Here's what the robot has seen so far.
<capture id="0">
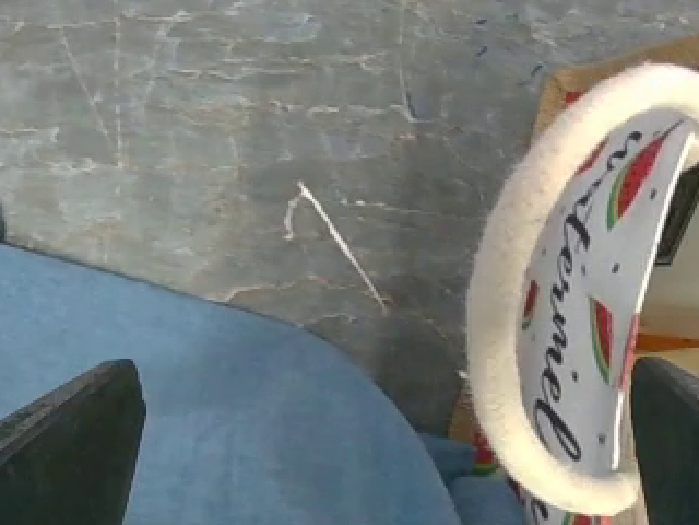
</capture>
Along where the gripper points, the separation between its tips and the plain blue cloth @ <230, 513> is 51 mm.
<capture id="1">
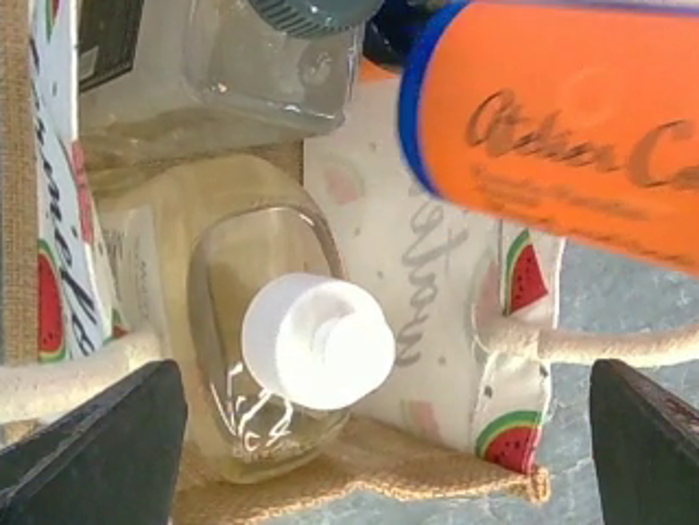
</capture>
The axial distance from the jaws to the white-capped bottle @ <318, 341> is 29 mm.
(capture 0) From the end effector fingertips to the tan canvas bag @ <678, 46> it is 215 mm.
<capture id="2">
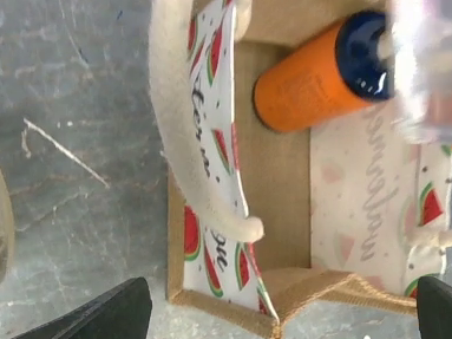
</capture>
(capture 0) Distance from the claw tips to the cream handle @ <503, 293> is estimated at 31 mm.
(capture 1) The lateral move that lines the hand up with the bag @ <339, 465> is 14 mm left.
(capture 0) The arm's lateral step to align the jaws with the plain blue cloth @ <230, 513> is 58 mm left.
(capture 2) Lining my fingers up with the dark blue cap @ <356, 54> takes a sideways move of 44 mm right.
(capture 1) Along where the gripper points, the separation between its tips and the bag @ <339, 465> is 34 mm.
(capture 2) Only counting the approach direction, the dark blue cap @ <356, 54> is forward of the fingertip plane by 171 mm.
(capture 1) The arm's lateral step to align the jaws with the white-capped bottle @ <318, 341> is 15 mm left.
